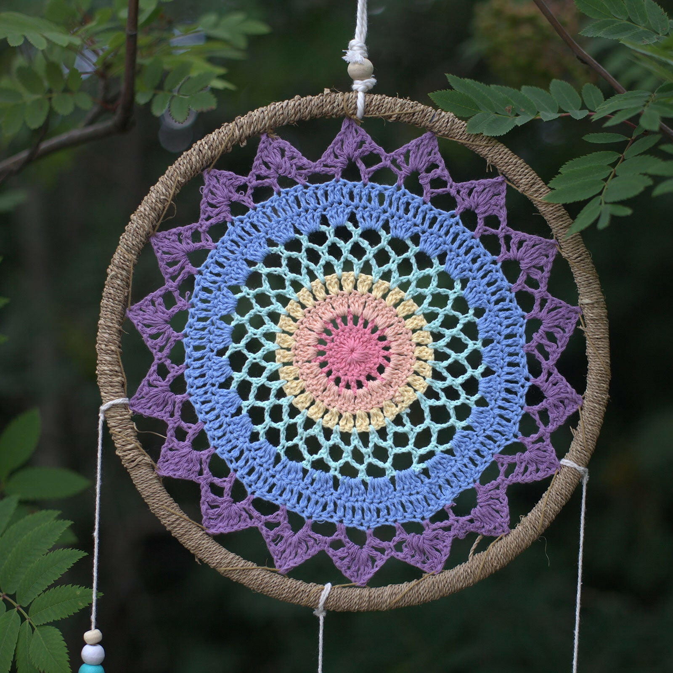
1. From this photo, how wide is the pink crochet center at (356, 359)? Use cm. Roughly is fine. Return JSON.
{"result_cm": 7}
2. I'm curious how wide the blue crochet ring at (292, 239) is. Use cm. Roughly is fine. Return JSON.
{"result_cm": 20}
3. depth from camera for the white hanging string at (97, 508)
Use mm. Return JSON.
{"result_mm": 617}
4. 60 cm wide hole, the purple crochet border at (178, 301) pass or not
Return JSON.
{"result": true}
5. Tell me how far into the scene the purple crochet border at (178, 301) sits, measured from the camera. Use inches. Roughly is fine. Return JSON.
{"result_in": 24}
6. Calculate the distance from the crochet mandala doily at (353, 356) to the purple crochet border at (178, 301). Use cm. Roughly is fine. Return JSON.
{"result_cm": 11}
